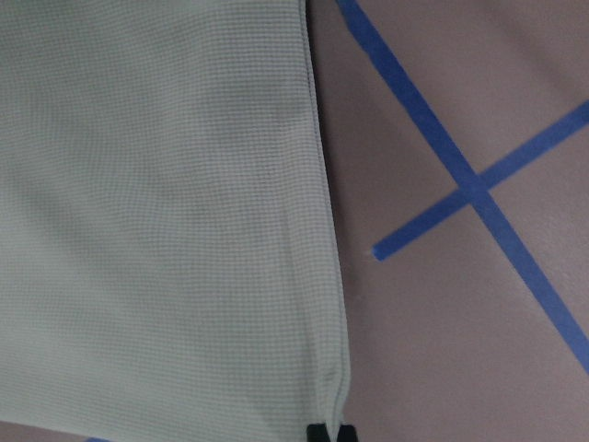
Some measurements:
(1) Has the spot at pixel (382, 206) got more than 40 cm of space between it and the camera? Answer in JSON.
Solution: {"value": false}
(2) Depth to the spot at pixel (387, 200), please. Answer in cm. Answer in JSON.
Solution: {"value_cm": 21.1}
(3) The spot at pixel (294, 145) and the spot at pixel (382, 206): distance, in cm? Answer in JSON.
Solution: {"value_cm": 5.5}
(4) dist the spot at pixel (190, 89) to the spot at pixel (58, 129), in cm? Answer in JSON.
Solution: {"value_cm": 7.3}
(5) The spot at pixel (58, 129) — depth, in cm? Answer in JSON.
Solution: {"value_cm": 21.1}
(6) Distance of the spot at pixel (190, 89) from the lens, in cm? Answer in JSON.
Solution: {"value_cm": 19.5}
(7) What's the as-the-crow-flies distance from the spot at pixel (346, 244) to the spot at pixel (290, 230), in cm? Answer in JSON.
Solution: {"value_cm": 4.1}
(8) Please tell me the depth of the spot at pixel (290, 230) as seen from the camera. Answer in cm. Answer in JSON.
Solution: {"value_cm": 19.0}
